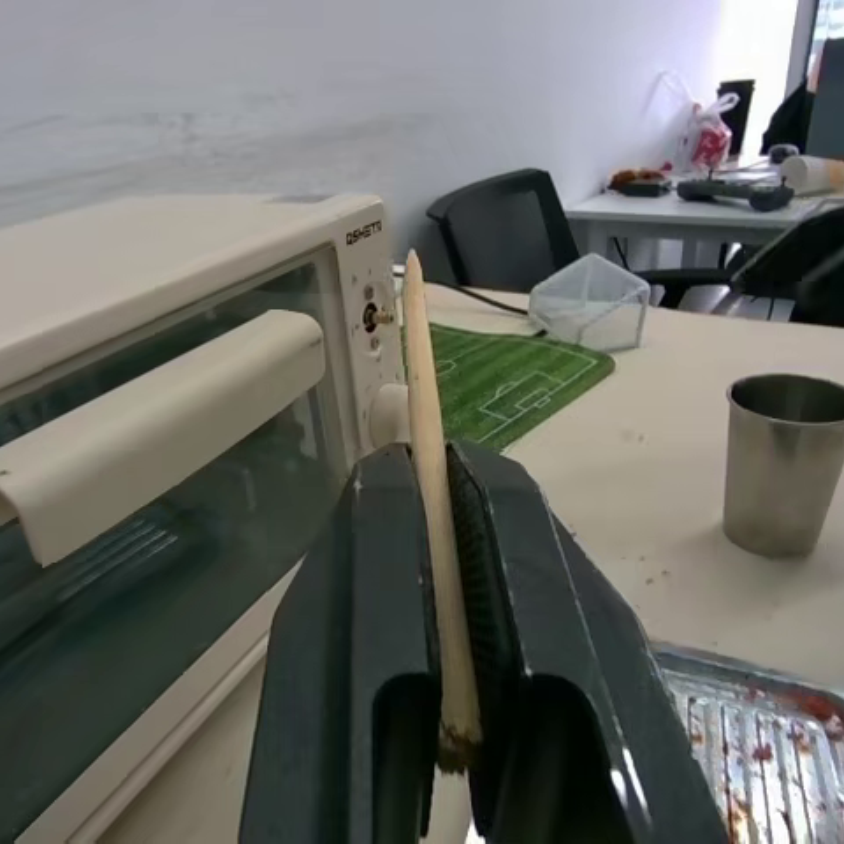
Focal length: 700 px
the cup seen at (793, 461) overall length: 10 cm.
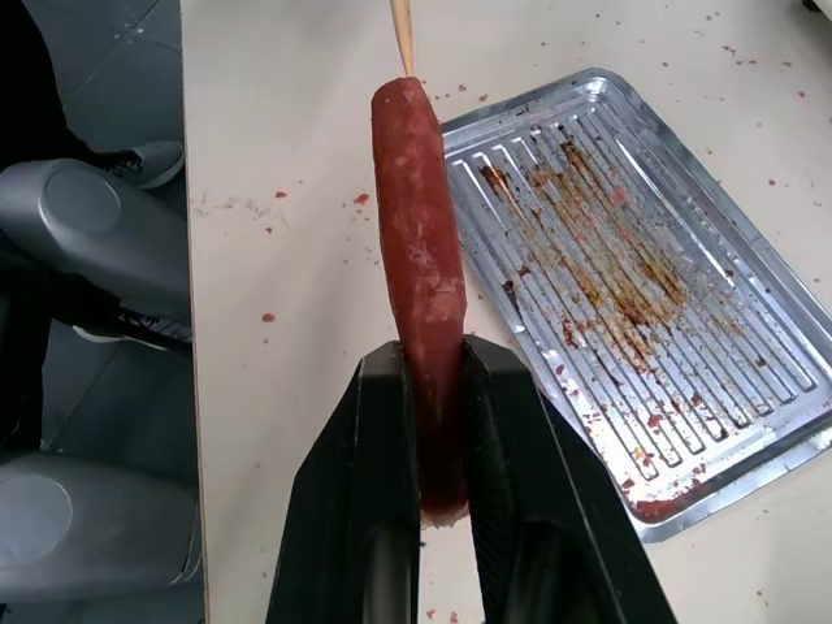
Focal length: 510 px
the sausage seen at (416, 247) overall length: 9 cm.
